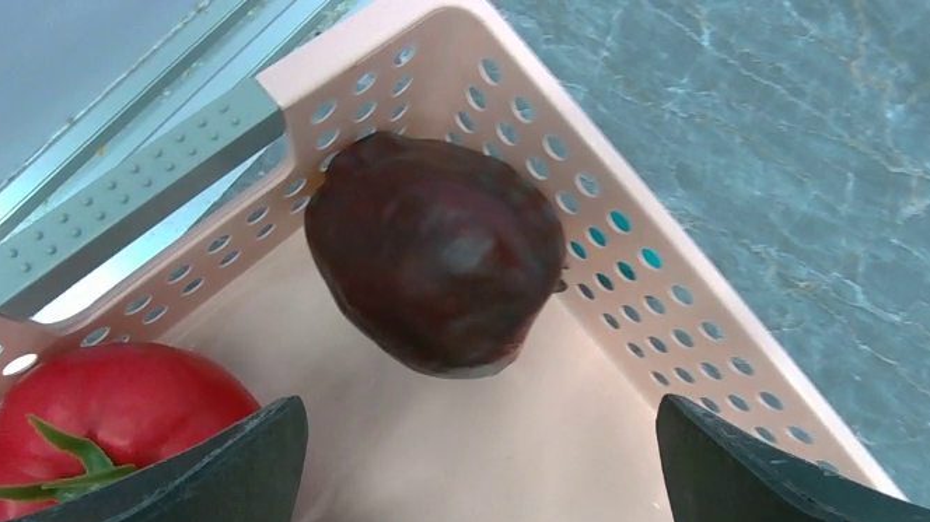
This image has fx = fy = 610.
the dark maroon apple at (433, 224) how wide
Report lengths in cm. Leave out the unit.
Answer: 8
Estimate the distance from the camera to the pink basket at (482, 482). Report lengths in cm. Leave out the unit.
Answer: 23
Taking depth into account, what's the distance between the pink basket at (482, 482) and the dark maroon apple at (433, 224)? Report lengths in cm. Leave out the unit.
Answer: 11
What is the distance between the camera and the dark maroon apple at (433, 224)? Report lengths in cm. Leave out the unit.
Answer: 17
